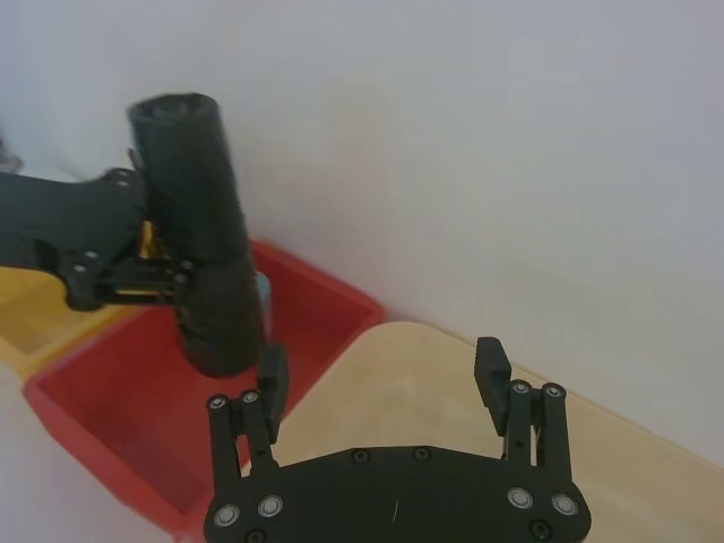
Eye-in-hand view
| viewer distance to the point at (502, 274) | 0.335 m |
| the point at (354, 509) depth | 0.101 m |
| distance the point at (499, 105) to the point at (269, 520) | 0.262 m |
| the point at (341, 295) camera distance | 0.425 m |
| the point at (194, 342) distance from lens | 0.250 m |
